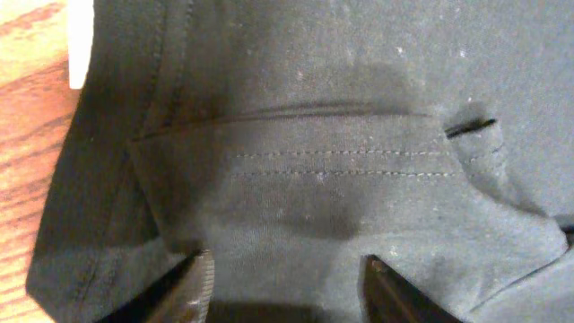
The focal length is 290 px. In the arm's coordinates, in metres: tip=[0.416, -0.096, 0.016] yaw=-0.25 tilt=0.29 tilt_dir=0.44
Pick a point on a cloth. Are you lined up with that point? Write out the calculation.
Cloth: at (260, 149)
Going straight down, the gripper lands at: (276, 242)
Error right in the picture ~ -0.006 m
Error up in the picture ~ 0.036 m
Picture right, in the arm's axes = (cos(yaw), sin(yaw)) = (cos(-0.25), sin(-0.25)) = (0.969, -0.247)
Picture up, in the arm's axes = (-sin(yaw), cos(yaw)) = (0.247, 0.969)
Move = error right * picture right + error up * picture up = -0.006 * (0.969, -0.247) + 0.036 * (0.247, 0.969) = (0.003, 0.036) m
New position = tip + move = (0.416, -0.096) + (0.003, 0.036) = (0.419, -0.060) m
Length of the move = sqrt(0.003**2 + 0.036**2) = 0.036 m
Lined up (within 0.02 m)? 0.036 >= 0.02, so no
